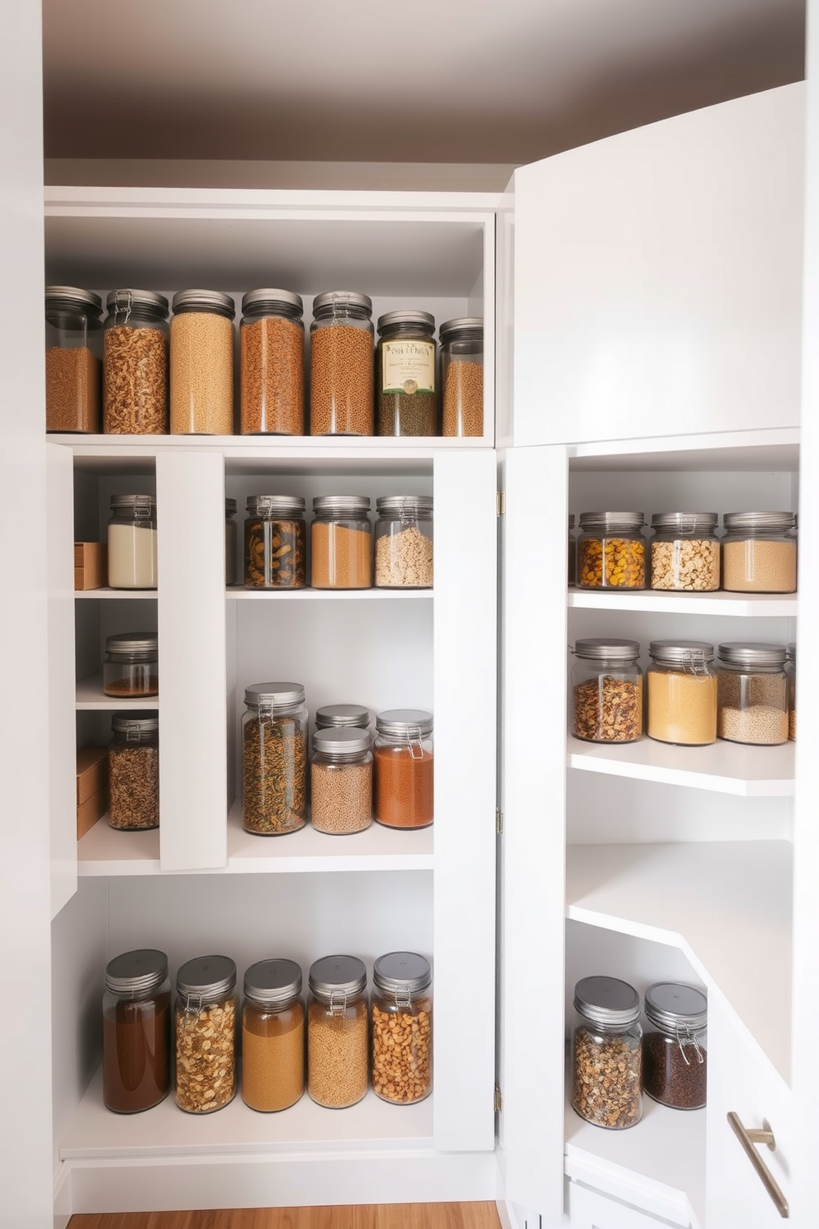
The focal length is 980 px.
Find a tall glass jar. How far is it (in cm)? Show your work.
Location: (136, 1032)
Edges: (133, 1112), (139, 949)
Apparent size = sqrt((139 - 133)^2 + (1112 - 949)^2) = 163 px
Real size ≈ 24.7 cm
Distance from the camera = focal length * real size / apparent size = 980 * 24.7 / 163 = 148.5 cm
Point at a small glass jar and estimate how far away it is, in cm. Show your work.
Location: (205, 1034)
Edges: (204, 1112), (208, 956)
Apparent size = sqrt((208 - 204)^2 + (1112 - 956)^2) = 156 px
Real size ≈ 23.5 cm
Distance from the camera = focal length * real size / apparent size = 980 * 23.5 / 156 = 147.6 cm
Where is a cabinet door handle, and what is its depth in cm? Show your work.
Location: (758, 1159)
Edges: (732, 1110), (788, 1218)
Apparent size = sqrt((788 - 732)^2 + (1218 - 1110)^2) = 122 px
Real size ≈ 11.7 cm
Distance from the camera = focal length * real size / apparent size = 980 * 11.7 / 122 = 94.0 cm
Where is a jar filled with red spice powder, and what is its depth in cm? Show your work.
Location: (403, 768)
Edges: (403, 708), (403, 828)
Apparent size = 828 - 708 = 120 px
Real size ≈ 17.8 cm
Distance from the camera = focal length * real size / apparent size = 980 * 17.8 / 120 = 145.4 cm
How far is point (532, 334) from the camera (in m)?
1.254
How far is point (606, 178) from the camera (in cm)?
119.5
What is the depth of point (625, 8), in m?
1.208
